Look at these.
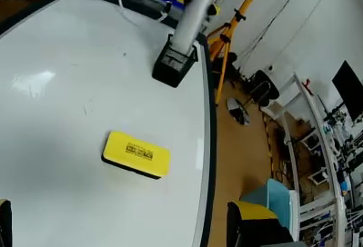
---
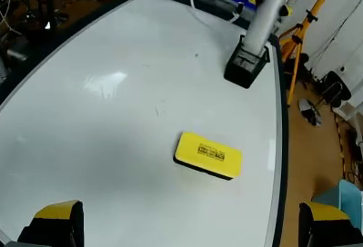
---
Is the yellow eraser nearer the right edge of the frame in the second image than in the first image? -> yes
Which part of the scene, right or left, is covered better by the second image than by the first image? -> left
